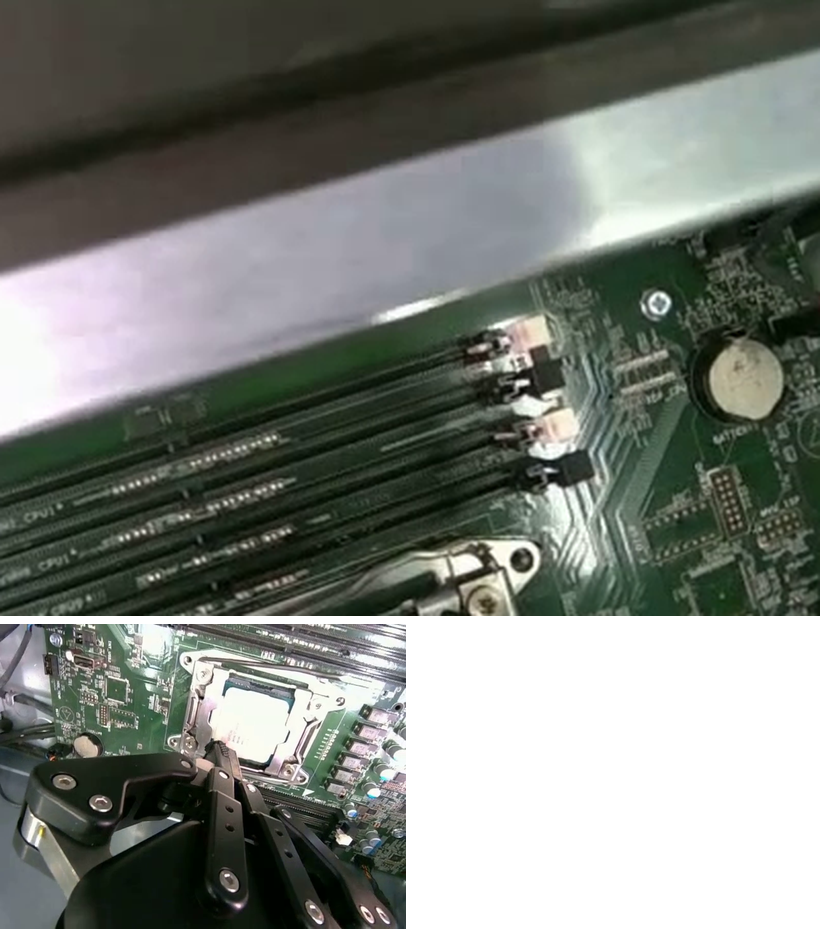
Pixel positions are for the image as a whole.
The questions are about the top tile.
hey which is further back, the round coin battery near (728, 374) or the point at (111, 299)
the round coin battery near (728, 374)

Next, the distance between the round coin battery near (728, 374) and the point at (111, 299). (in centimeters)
19.0 centimeters

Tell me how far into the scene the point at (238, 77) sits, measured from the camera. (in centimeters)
3.4 centimeters

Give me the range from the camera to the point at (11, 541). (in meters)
0.165 meters

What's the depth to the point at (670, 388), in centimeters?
20.2 centimeters

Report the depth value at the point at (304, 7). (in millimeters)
35 millimeters

